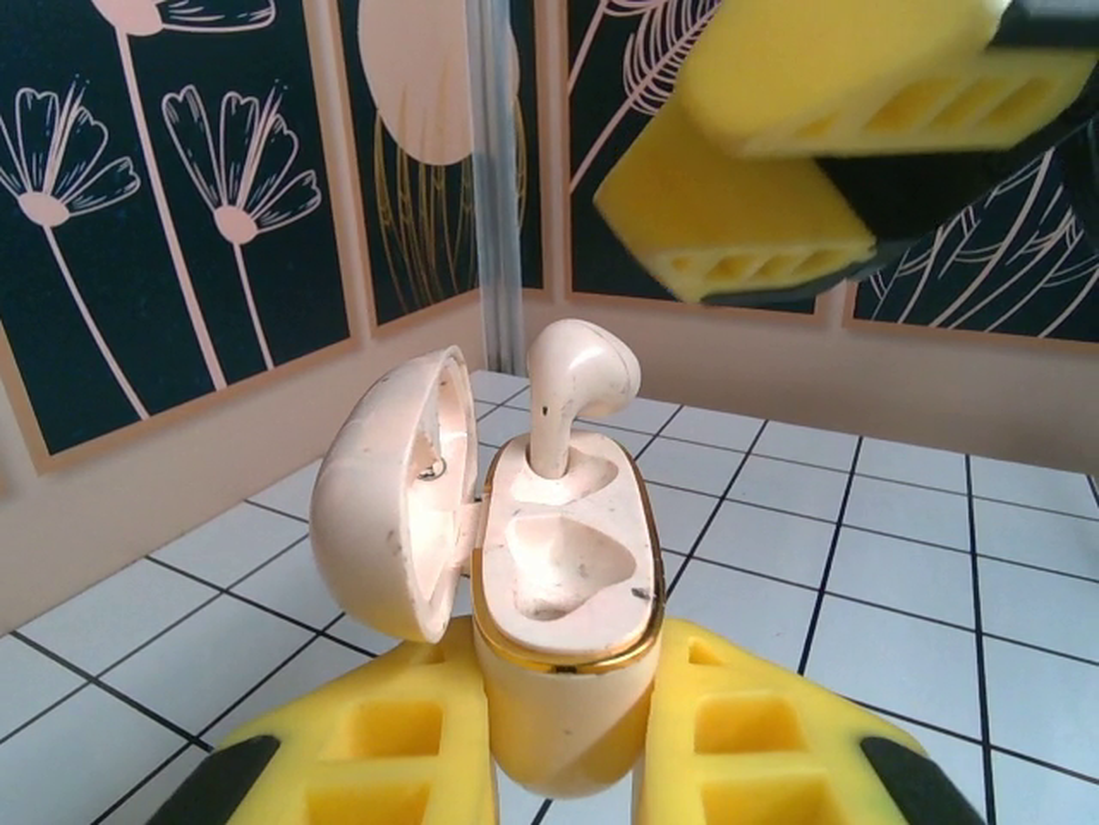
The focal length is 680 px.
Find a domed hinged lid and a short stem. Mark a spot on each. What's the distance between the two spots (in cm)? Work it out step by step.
Domed hinged lid: at (395, 525), depth ≈ 7.1 cm
Short stem: at (74, 291), depth ≈ 47.8 cm
Difference in the image plane ≈ 33.5 cm
Depth difference = 47.8 − 7.1 = 40.7 cm
Total distance = √(difference in the image plane² + depth difference²) = √(33.5² + 40.7²) = 52.7 cm
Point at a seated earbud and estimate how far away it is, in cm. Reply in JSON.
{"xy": [586, 373], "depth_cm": 10.1}
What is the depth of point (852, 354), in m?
0.767
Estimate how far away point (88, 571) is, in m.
0.518
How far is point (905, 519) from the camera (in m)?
0.579
